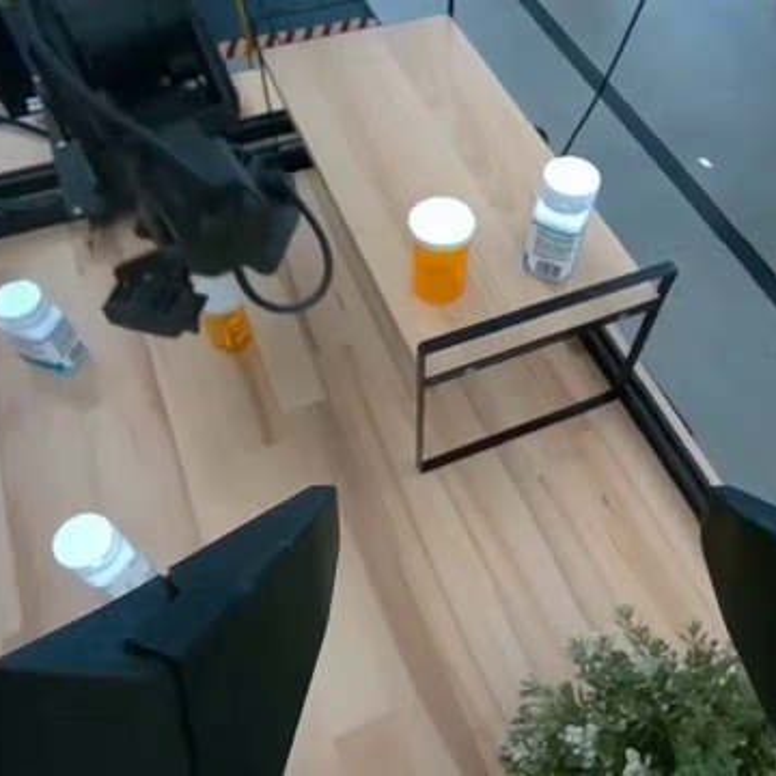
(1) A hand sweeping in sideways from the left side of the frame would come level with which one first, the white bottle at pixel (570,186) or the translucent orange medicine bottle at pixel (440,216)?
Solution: the translucent orange medicine bottle
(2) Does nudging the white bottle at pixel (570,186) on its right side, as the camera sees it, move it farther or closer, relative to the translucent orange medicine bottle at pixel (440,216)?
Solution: closer
